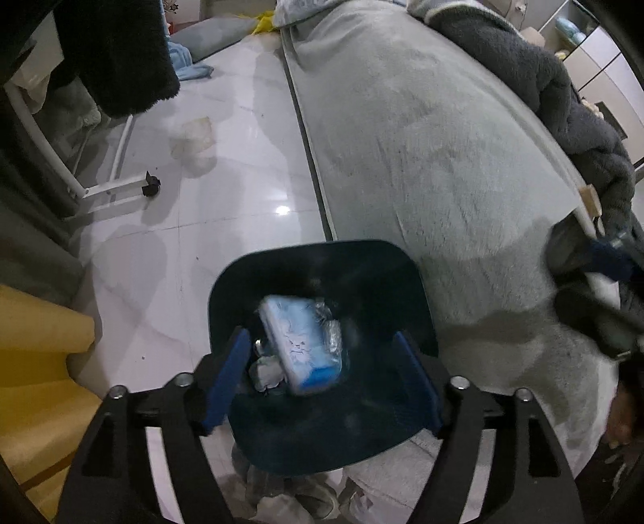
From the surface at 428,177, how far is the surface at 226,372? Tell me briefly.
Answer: The surface at 428,177 and the surface at 226,372 sit about 9.3 inches from each other.
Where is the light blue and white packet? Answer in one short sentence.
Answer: It is inside the dark bin.
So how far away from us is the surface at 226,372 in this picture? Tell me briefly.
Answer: Relative to the camera, the surface at 226,372 sits at a depth of 3.3 inches.
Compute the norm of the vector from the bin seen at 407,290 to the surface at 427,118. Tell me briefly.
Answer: The distance separating the bin seen at 407,290 and the surface at 427,118 is roughly 7.8 inches.
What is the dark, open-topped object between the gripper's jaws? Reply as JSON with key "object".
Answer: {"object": "bin"}
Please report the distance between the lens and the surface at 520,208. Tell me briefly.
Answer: Relative to the camera, the surface at 520,208 sits at a depth of 5.9 inches.
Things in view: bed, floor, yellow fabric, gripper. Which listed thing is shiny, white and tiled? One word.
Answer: Floor
